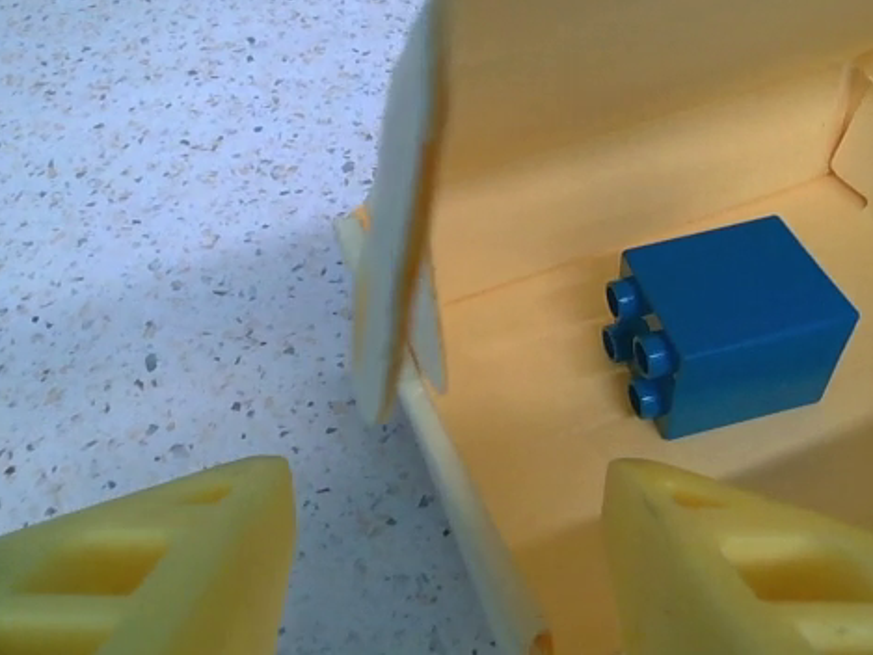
Question: Imagine wiping the image blank with a sideways stroke beginning at the right border. Does the paper box at x=661, y=26 vanish ahead of the centre point?
Answer: yes

Question: If the image were rotated a full 360 degrees, which side would the blue brick at x=736, y=324 be on, left or right?
Answer: right

